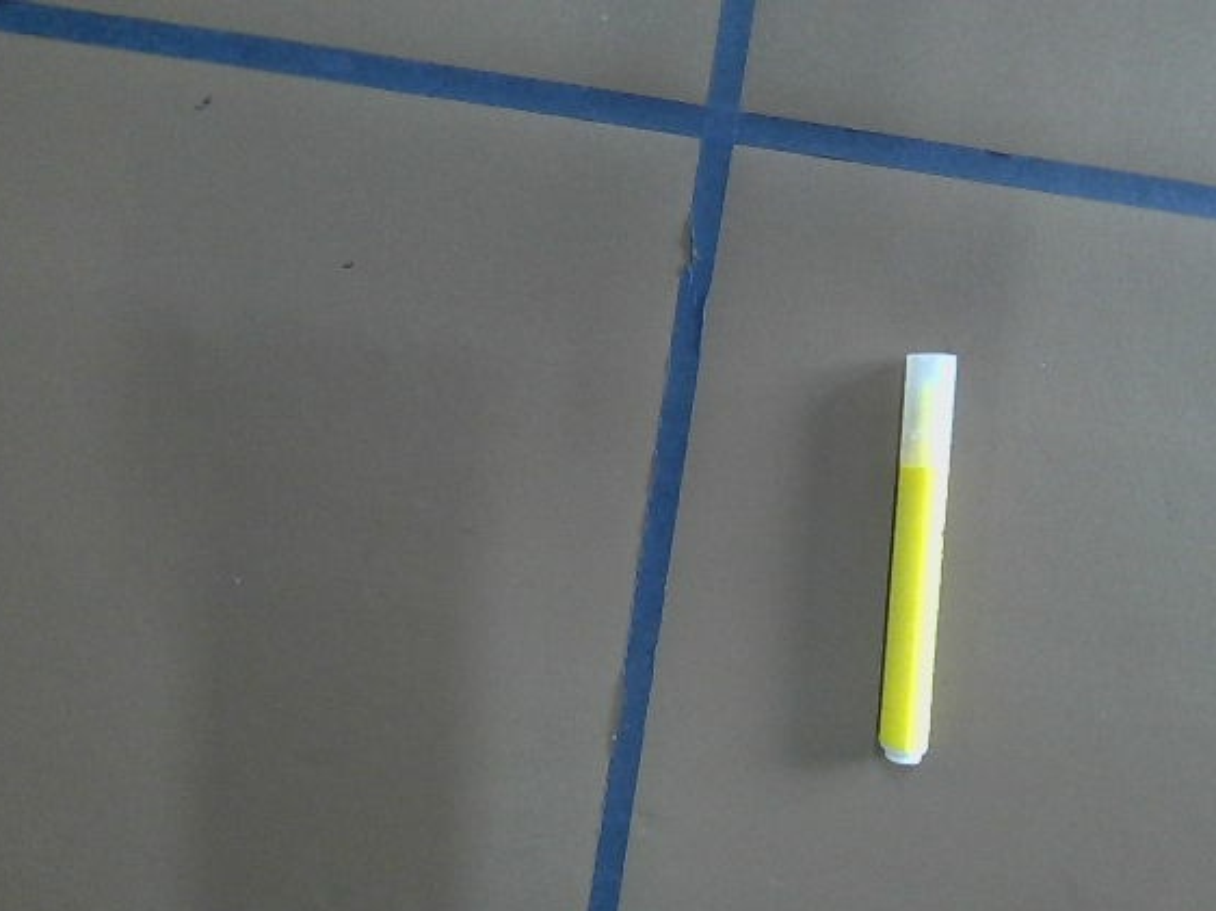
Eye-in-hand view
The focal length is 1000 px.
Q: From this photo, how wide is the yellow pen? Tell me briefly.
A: Somewhere near 0.016 m.
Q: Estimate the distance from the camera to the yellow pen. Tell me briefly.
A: Estimated at 0.323 m.
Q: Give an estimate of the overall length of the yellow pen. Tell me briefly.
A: Around 0.134 m long.
